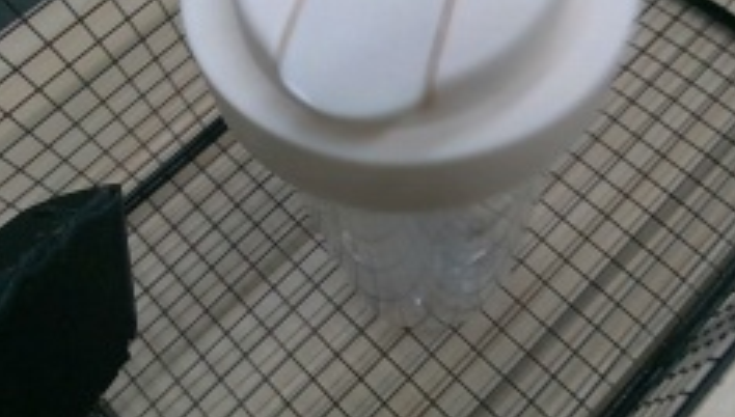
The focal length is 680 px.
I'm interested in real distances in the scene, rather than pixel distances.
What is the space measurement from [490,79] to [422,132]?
0.043 feet

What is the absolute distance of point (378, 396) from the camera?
0.271 metres

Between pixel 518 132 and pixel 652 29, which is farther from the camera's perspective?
pixel 652 29

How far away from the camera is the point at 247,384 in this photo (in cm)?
27.8

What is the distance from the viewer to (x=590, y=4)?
0.354 ft

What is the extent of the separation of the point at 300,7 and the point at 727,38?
0.273 metres

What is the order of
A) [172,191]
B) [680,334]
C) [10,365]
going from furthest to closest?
[172,191] → [680,334] → [10,365]

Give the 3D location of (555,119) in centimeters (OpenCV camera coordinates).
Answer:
(3.0, -1.4, 10.5)

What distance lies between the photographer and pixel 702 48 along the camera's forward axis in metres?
0.305

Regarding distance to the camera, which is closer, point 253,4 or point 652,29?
point 253,4

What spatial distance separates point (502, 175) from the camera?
0.111 metres

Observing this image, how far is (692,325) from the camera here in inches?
10.27

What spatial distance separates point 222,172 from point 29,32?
0.136 meters

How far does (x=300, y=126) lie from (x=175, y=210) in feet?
0.700

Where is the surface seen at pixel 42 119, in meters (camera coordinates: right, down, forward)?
(-0.157, -0.043, 0.329)

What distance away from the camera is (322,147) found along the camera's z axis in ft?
0.346

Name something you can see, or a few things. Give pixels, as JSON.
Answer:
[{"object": "black wire basket", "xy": [727, 10]}]

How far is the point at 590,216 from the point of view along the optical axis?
28.6 cm
